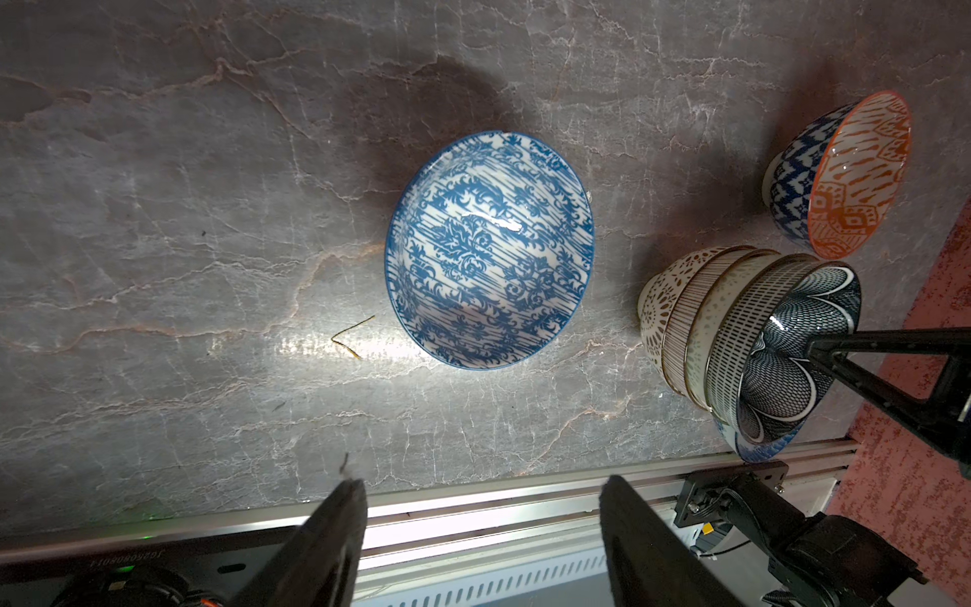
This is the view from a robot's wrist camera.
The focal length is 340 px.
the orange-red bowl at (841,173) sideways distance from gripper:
327 mm right
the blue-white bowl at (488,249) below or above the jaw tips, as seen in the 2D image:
above
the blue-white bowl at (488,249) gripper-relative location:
5 mm right, then 15 mm up, then 153 mm forward
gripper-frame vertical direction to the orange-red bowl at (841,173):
up
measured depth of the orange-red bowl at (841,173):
309 mm
